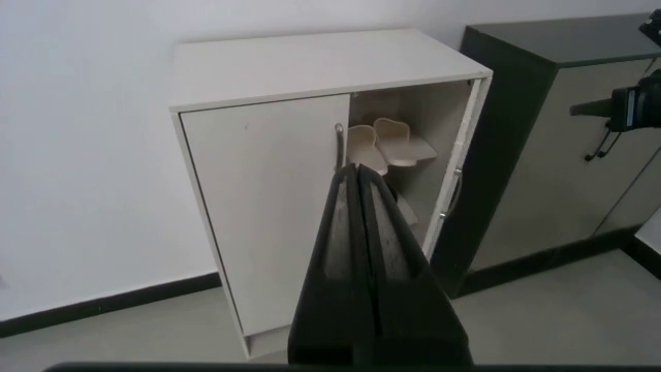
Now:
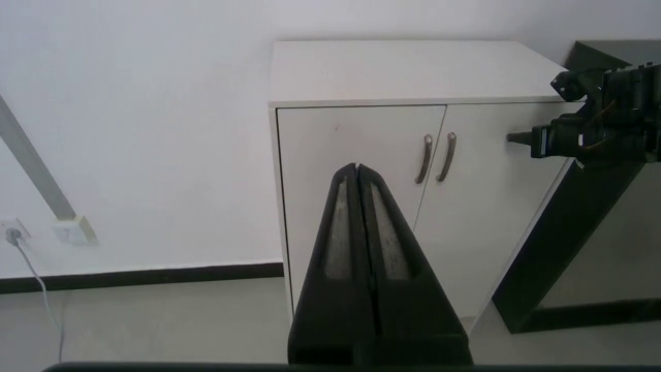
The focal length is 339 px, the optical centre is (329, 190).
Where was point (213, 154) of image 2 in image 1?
[128, 168]
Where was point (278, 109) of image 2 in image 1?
[181, 113]
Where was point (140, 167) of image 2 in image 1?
[44, 193]
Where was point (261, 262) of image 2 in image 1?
[198, 275]
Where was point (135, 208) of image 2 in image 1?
[46, 238]
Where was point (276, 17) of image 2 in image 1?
[174, 18]
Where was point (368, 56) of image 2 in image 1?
[274, 52]
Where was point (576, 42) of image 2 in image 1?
[467, 27]
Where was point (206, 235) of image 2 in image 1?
[134, 255]
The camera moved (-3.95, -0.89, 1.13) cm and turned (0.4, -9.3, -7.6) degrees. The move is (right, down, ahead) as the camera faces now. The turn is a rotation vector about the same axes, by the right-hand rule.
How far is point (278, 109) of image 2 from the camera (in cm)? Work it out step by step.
In image 1: (181, 113)
Lens distortion: small
Without the rotation = (181, 113) rotated by (-0.4, 9.3, 7.6) degrees = (253, 105)
Parallax in x = 253 - 278 = -25 px
Pixels from centre = 253 - 329 = -76 px
Depth = (focal length * move right - pixels from centre * move ahead) / parallax = (339 * (-3.95) - (-76) * 1.13) / (-25) = (-1339.05 - (-85.88)) / (-25) = -1253.17 / (-25) = 50.1 cm
